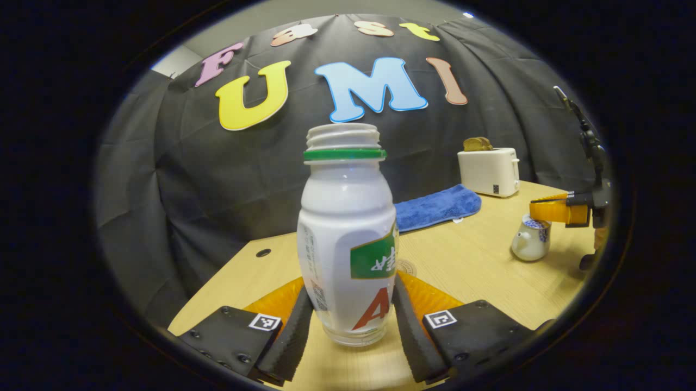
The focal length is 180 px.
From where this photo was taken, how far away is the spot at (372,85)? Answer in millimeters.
504 millimeters
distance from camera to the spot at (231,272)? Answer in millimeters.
389 millimeters
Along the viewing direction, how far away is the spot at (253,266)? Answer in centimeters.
41.4 centimeters
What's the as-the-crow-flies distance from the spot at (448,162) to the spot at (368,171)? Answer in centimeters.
65.1 centimeters
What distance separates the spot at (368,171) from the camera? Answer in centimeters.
8.1 centimeters
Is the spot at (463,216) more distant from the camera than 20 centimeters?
yes
